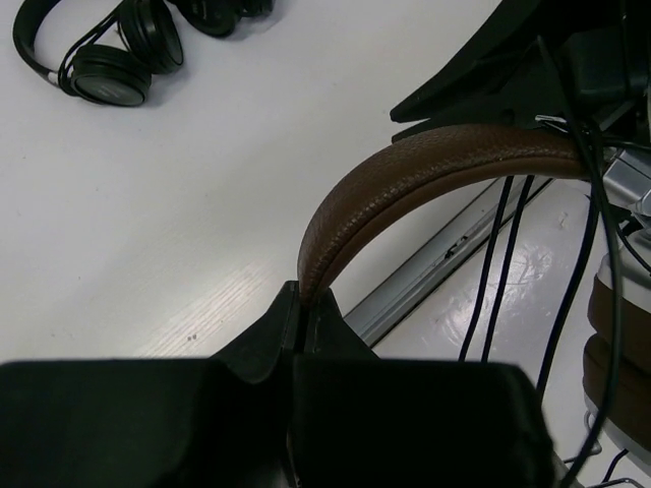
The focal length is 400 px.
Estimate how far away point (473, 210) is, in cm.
43.2
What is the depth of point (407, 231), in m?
0.42
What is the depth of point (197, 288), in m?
0.40
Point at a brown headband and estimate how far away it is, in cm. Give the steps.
Location: (437, 162)
Endpoints: (301, 247), (548, 134)
Size in pixels = √((548 - 301)² + (247 - 134)²) = 272 px
Real size ≈ 7.6 cm
Distance from the camera = focal length · real size / size in pixels = 400 · 7.6 / 272 = 11.2 cm
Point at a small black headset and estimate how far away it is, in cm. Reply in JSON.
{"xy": [107, 75], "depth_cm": 35.9}
